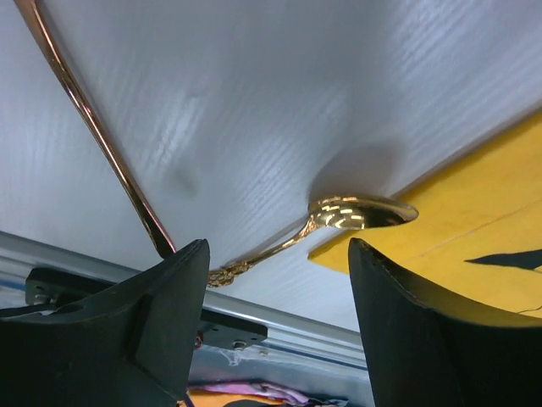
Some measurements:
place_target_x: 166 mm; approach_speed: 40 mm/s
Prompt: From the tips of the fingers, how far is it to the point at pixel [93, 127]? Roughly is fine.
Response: About 89 mm

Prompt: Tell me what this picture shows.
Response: Seen from above, a gold-coloured spoon and a long copper-coloured utensil handle lie on a pale surface, with a yellow item with black markings at the right and dark gripper fingers at the bottom.

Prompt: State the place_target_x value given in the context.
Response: The place_target_x value is 166 mm.

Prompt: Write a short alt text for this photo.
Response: A shiny gold spoon with an ornate handle lies on a pale surface between two dark gripper fingers.

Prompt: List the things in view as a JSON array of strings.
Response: ["gold spoon", "copper-coloured utensil handle", "yellow item with black markings", "pale surface", "metal rail", "black bracket", "colourful fabric-like item", "dark gripper fingers"]

